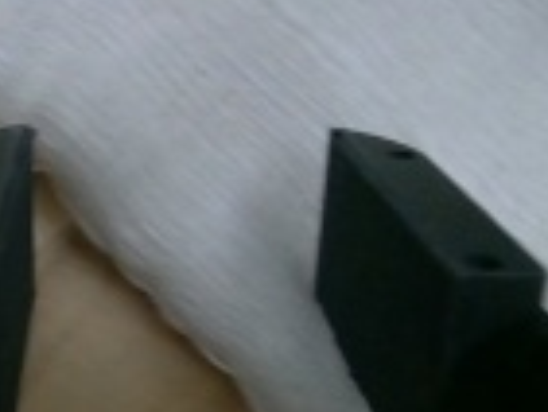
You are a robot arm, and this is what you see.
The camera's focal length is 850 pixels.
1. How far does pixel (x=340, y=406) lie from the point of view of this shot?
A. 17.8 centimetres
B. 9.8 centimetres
B.
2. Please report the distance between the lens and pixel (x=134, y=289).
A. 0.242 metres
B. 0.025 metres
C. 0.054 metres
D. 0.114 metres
D.
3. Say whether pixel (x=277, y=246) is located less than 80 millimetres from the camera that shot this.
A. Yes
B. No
B.
